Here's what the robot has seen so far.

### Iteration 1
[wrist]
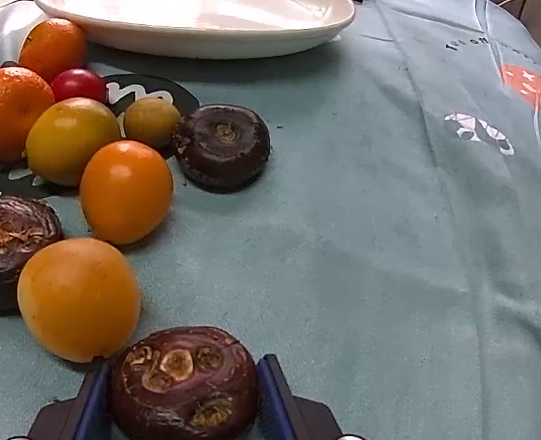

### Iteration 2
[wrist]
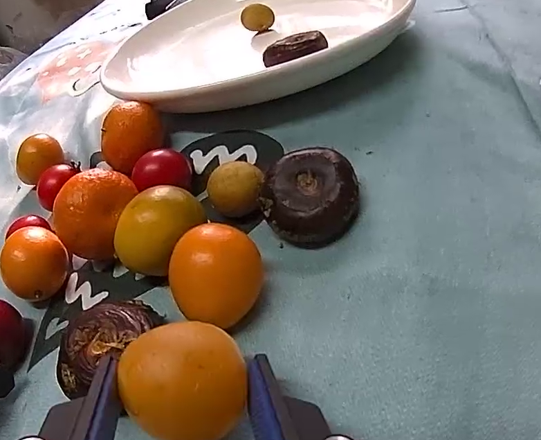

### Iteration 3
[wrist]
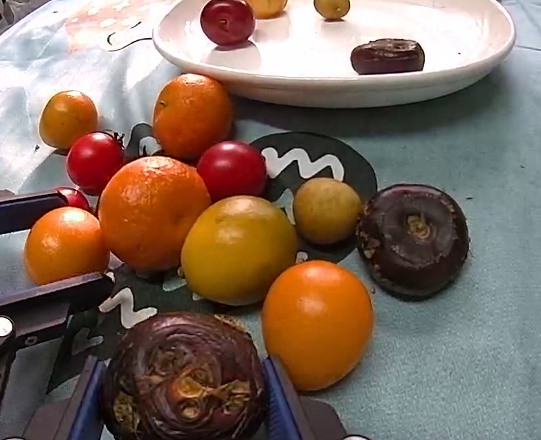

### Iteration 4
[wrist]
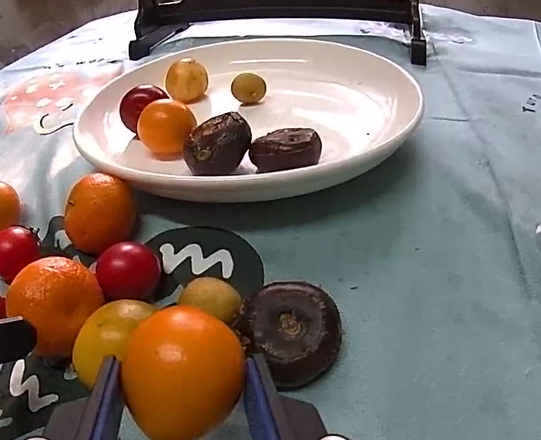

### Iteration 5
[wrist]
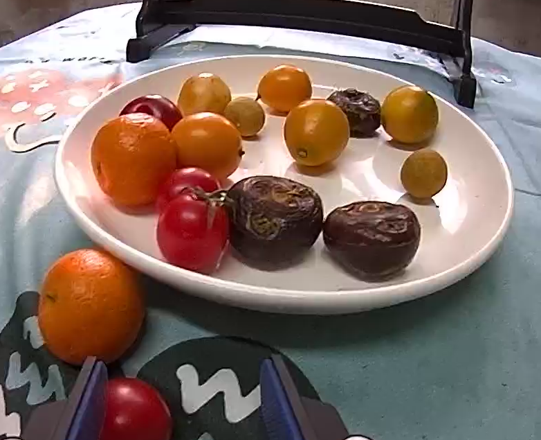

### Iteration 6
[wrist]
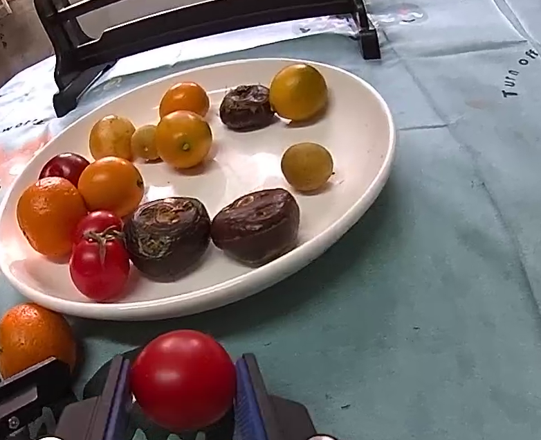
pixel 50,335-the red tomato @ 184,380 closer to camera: The red tomato @ 184,380.
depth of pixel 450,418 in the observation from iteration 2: 11.2 cm.
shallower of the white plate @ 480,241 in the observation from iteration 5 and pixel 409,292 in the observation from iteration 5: Pixel 409,292 in the observation from iteration 5.
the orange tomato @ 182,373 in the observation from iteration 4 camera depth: 10.1 cm.
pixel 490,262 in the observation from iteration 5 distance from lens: 20.7 cm.
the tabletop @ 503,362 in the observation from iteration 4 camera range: 15.8 cm.
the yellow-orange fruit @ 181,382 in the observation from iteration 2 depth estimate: 10.0 cm.
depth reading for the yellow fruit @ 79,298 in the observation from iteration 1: 10.6 cm.
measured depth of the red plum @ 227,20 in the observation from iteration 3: 27.6 cm.
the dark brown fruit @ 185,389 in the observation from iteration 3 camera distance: 9.7 cm.
